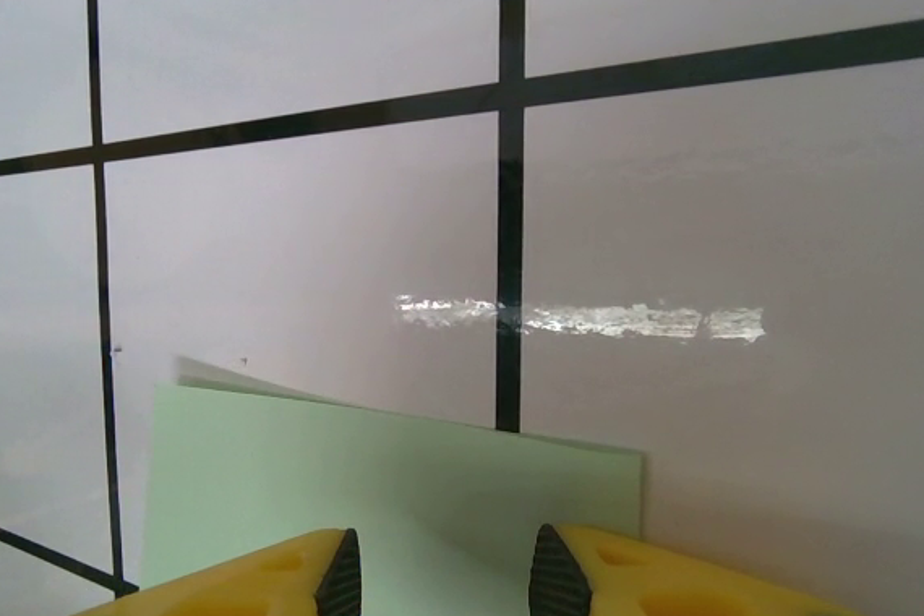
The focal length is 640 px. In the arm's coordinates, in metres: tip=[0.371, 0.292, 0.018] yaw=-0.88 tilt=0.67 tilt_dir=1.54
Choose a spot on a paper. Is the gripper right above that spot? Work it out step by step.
Paper: pixel (391, 462)
Where the gripper would land: (475, 543)
Error right in the picture ≈ -0.015 m
Error up in the picture ≈ 0.011 m
Picture right, in the arm's axes = (cos(yaw), sin(yaw)) = (cos(-0.88), sin(-0.88)) = (0.637, -0.771)
Picture up, in the arm's axes = (-sin(yaw), cos(yaw)) = (0.771, 0.637)
Move = error right × picture right + error up × picture up = -0.015 × (0.637, -0.771) + 0.011 × (0.771, 0.637) = (-0.001, 0.019) m
Goal = tip + move = (0.371, 0.292) + (-0.001, 0.019) = (0.370, 0.311) m
Distance to move = √((-0.001)² + 0.019²) = 0.019 m
Lined up (within 0.02 m)? 0.019 < 0.02, so yes
